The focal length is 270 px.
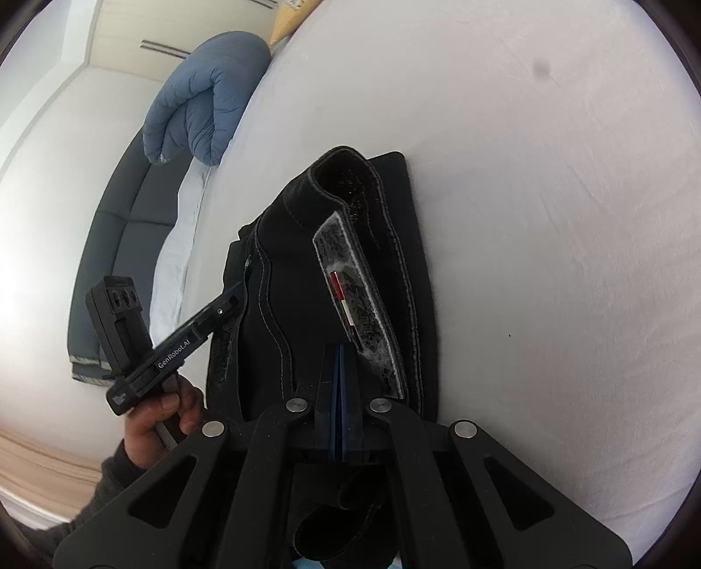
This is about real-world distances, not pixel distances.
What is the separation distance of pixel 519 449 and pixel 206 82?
1.188m

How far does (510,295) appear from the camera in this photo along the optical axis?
0.094 m

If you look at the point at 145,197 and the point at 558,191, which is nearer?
the point at 558,191

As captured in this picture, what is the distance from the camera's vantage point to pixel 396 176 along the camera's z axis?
147 mm

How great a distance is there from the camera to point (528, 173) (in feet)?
0.299

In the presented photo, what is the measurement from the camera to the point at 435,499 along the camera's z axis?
43 mm

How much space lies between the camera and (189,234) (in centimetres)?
123.8

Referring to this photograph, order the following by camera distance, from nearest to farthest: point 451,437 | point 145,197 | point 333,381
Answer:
point 451,437, point 333,381, point 145,197

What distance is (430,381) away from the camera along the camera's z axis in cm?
11.1

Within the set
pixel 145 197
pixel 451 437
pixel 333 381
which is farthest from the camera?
pixel 145 197

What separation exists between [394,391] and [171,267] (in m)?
1.473

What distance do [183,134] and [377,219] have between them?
4.226 feet

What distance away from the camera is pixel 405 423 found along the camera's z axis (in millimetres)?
72

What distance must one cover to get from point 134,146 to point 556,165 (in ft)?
7.974

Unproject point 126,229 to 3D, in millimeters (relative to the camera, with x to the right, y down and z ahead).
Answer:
(-1531, -409, 1383)

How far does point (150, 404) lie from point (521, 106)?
314 millimetres

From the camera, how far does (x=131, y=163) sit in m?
1.397

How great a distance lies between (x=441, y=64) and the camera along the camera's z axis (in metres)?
0.136

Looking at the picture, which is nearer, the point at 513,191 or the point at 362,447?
the point at 362,447

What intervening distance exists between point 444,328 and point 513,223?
5.5 centimetres

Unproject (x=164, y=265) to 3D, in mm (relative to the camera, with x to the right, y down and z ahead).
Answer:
(-1023, -128, 1260)

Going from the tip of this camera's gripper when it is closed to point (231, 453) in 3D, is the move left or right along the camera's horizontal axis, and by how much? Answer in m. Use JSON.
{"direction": "left", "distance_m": 0.033}

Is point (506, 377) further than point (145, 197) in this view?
No

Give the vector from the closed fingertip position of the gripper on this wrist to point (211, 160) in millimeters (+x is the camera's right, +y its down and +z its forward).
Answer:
(-601, -597, 860)

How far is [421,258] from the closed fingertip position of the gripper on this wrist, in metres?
0.062

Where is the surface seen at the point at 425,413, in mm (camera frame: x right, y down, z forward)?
(34, 55, 107)

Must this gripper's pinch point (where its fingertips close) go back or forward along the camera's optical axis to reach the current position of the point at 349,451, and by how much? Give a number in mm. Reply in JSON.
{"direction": "back", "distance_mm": 63}
